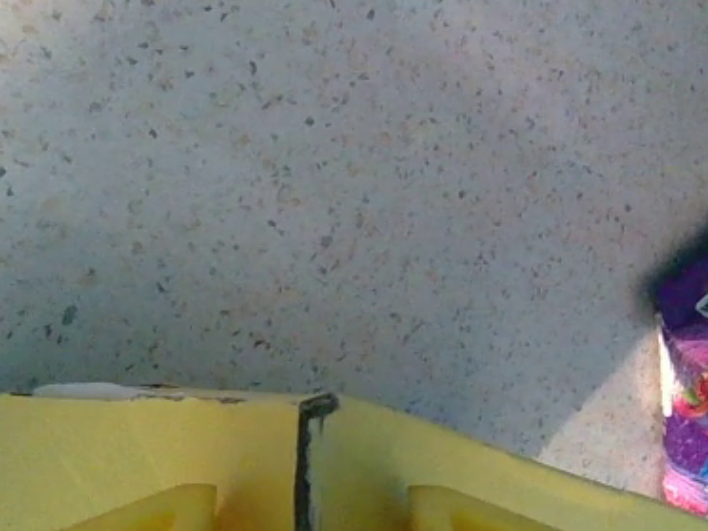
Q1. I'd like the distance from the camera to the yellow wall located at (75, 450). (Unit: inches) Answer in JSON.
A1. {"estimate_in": 4.7}

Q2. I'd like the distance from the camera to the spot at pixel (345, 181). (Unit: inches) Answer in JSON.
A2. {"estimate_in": 9.5}

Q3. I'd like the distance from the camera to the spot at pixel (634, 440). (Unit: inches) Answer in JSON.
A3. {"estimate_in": 15.5}

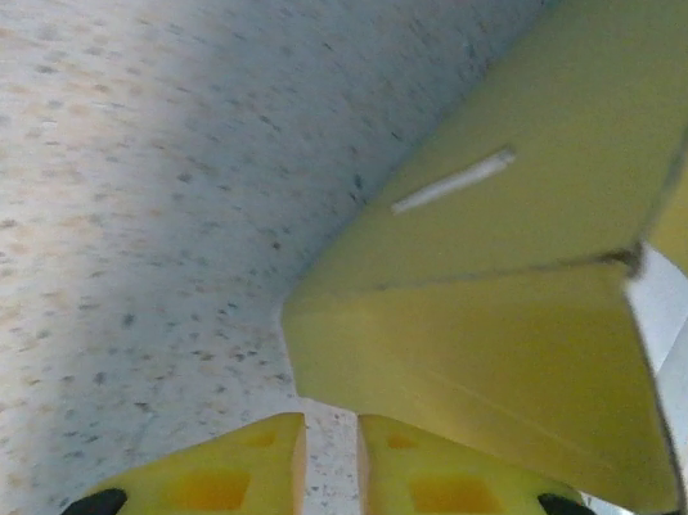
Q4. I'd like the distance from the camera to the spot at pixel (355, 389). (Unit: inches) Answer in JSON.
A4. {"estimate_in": 5.5}

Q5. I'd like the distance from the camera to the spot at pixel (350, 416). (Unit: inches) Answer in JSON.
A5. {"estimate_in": 7.1}

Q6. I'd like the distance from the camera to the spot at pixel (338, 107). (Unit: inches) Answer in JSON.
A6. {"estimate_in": 7.5}

